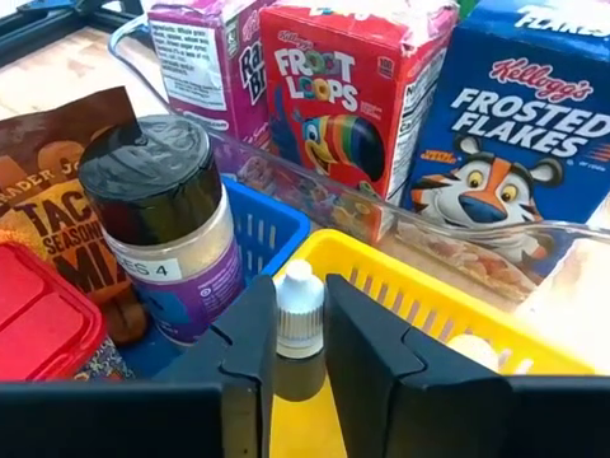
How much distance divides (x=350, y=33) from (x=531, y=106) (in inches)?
2.79

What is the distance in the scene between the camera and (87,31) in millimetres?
470

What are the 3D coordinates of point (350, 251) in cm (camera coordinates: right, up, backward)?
(1.8, -0.9, -17.5)

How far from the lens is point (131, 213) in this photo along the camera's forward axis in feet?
0.39

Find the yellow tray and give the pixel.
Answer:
(421, 317)

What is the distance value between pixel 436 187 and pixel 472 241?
32 mm

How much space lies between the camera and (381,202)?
0.21m

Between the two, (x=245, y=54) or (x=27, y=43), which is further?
(x=27, y=43)

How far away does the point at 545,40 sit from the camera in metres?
0.14

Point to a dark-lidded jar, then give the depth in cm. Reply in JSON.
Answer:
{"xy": [162, 218], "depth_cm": 12.4}

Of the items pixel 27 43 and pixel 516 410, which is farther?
pixel 27 43

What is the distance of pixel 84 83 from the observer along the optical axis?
1.274ft

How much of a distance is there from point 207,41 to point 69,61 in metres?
0.34

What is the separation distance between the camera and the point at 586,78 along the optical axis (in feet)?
0.46

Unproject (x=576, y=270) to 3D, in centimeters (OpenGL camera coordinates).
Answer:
(14.5, -2.2, -23.5)

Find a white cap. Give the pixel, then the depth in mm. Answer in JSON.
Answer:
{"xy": [299, 303], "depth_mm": 99}

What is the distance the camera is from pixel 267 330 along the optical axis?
74 millimetres

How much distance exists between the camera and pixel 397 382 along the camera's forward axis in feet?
0.20

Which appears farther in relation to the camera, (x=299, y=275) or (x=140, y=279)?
(x=140, y=279)

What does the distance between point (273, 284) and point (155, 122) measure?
78 millimetres
